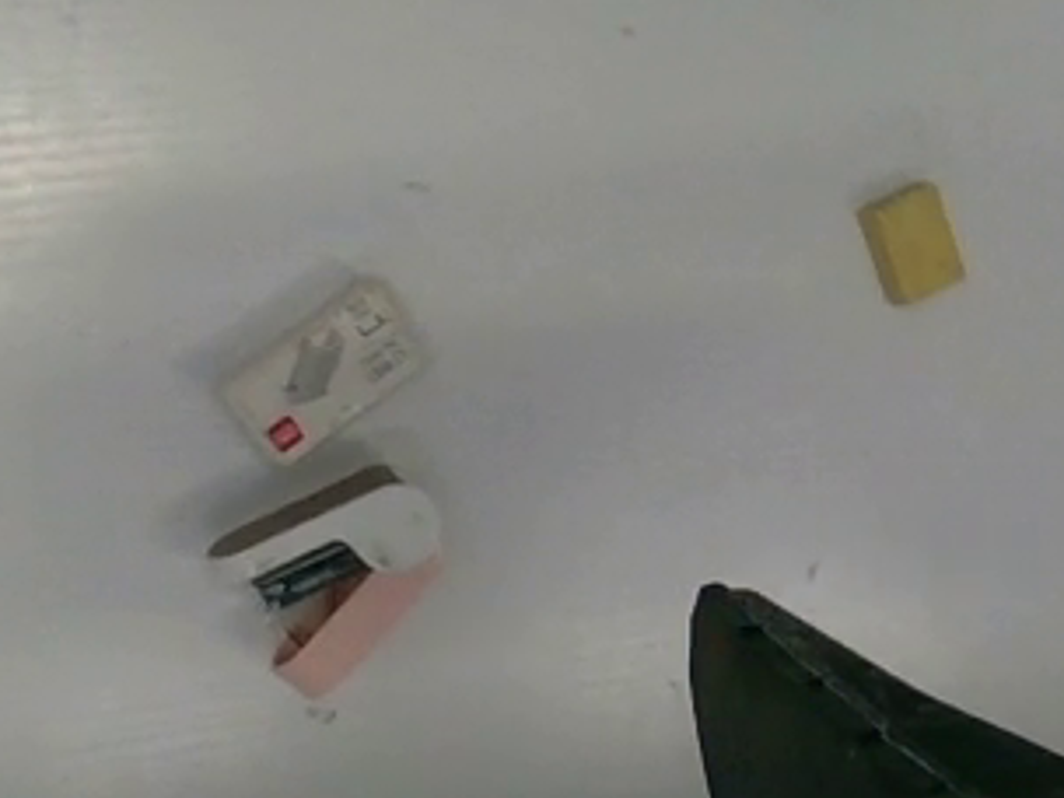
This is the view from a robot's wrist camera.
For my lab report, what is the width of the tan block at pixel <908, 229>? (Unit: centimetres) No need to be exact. 3
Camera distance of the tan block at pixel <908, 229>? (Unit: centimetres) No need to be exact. 42
